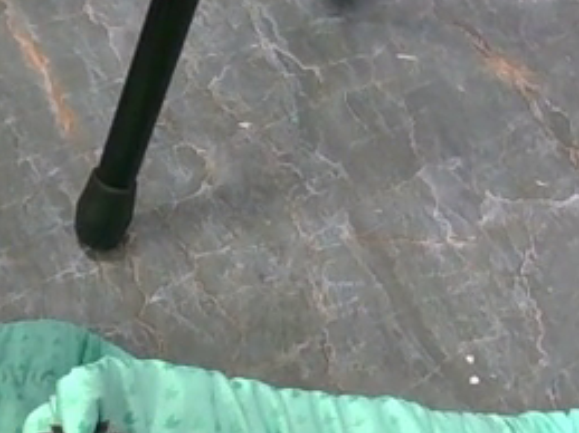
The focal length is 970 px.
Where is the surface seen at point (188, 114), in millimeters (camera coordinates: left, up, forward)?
(38, 37, 364)

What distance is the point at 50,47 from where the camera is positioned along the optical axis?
37.2cm

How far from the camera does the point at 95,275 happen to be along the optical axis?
31.8cm

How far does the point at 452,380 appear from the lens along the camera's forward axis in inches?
12.51

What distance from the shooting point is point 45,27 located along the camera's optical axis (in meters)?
0.378

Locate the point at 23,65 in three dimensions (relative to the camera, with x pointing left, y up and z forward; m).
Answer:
(0.101, 0.058, 0.365)

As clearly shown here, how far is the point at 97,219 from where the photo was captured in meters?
0.312

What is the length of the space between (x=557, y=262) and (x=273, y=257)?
96 mm

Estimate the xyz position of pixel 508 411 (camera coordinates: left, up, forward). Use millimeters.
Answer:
(-67, -62, 315)

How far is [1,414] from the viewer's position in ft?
0.877

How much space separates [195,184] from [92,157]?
3.8 centimetres

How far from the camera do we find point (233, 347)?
1.021 feet

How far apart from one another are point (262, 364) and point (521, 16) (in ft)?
0.627

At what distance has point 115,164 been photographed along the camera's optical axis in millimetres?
304

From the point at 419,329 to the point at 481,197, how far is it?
6.1 centimetres

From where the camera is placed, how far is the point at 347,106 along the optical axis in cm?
37.8
